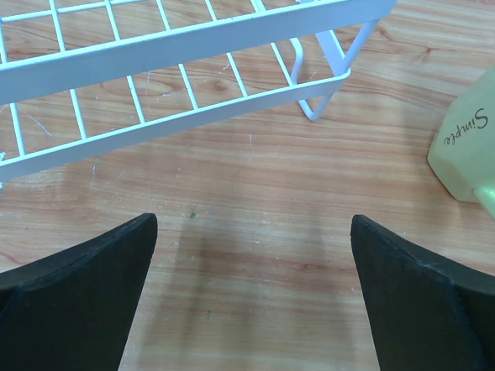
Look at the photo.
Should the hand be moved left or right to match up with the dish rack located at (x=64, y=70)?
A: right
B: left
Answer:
B
